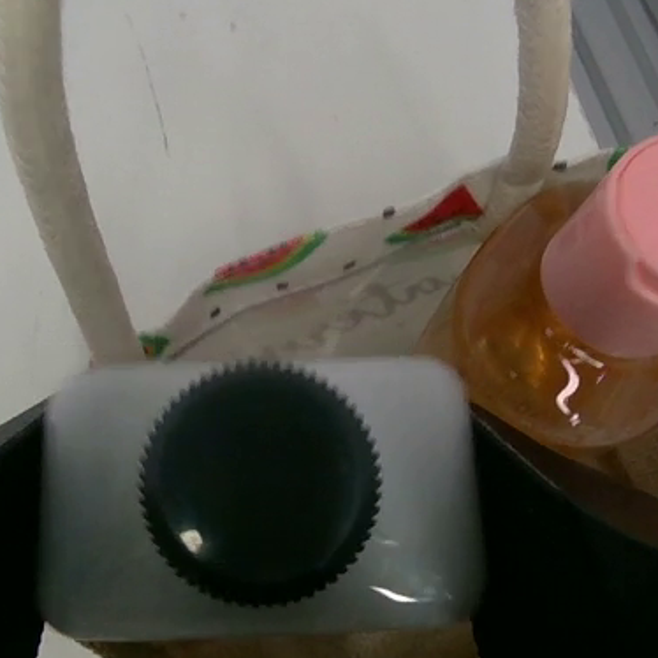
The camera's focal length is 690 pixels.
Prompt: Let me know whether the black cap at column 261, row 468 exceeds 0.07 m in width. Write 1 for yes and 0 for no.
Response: 0

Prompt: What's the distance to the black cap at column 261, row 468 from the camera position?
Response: 0.100 m

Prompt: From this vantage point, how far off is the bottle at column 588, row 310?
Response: 0.114 m

